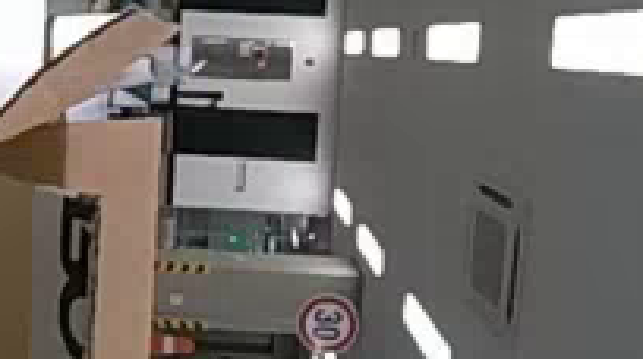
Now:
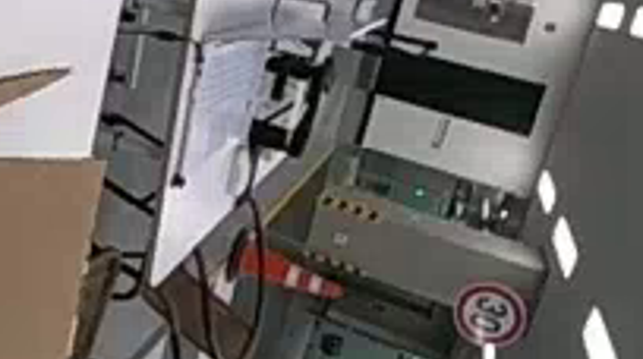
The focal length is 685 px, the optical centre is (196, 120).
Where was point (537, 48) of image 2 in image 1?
[303, 82]
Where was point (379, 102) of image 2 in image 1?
[180, 161]
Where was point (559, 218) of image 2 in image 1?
[359, 226]
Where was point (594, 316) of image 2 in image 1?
[409, 301]
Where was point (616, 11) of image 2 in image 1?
[357, 37]
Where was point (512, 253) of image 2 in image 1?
[329, 267]
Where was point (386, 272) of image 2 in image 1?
[225, 318]
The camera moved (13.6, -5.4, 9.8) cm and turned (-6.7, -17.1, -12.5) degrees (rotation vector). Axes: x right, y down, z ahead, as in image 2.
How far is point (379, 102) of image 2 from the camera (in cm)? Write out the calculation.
Match in image 1: (180, 161)
Lens distortion: small
Corrected for the turn = (180, 161) rotated by (6.7, 17.1, 12.5) degrees = (388, 99)
Disparity in x = 388 - 379 = 9 px, too small to triangulate
Depth by eye: about 968.7 cm
